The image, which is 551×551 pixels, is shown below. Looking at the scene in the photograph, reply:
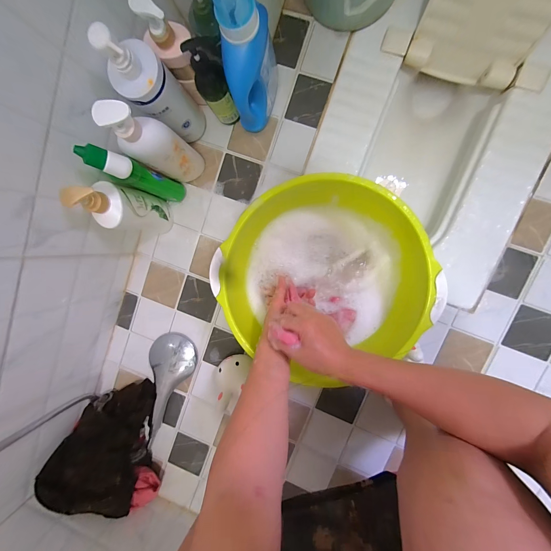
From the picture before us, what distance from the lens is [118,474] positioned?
635mm

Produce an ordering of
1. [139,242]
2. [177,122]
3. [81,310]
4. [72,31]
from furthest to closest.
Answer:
[139,242]
[81,310]
[177,122]
[72,31]

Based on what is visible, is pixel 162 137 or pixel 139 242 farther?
pixel 139 242

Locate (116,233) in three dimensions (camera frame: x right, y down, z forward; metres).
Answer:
(-0.342, -0.090, 0.551)

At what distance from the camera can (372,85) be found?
1.754ft

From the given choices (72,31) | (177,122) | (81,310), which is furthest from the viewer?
(81,310)

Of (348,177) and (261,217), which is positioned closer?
(348,177)

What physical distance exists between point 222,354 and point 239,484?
379mm

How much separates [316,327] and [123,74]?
0.487 m

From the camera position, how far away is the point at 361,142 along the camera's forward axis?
550 mm

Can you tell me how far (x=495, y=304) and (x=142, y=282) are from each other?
0.812 m

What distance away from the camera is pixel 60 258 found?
1.497 ft

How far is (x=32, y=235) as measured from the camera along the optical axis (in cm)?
39.6

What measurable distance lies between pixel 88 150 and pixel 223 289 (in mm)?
290

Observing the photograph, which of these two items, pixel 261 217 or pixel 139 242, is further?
pixel 139 242

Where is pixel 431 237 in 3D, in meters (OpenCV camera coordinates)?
(0.345, -0.084, 0.566)

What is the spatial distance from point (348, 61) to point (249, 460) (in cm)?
73.1

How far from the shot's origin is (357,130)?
1.790 ft

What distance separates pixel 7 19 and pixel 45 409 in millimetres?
670

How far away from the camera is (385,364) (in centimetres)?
32.3

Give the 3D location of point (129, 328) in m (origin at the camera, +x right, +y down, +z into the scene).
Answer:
(-0.381, 0.139, 0.670)

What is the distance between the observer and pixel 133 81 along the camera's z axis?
0.402 meters

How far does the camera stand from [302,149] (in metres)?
0.568
